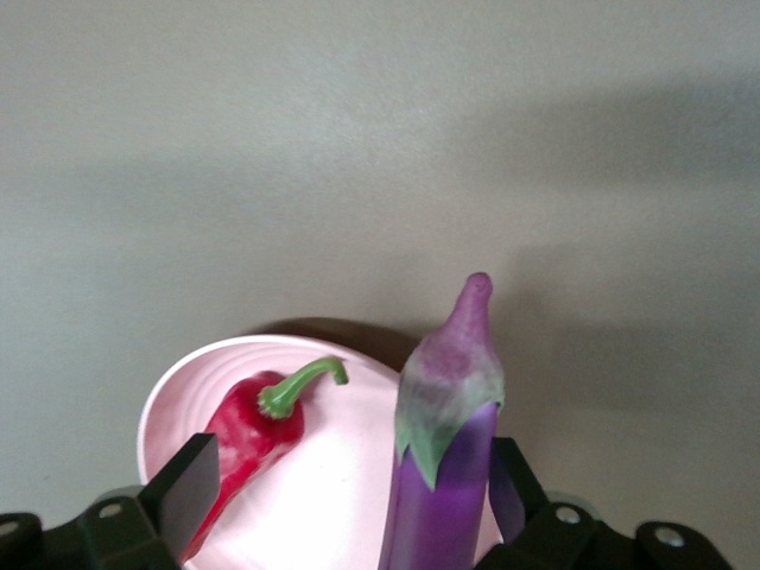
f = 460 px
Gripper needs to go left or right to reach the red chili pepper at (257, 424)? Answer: Left, I think.
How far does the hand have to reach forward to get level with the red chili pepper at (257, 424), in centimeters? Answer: 4.5 centimeters forward.
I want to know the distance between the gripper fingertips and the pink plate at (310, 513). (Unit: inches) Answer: Looks like 4.6 inches.
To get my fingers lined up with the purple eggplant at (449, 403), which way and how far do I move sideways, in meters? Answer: Looks like 0.030 meters right.
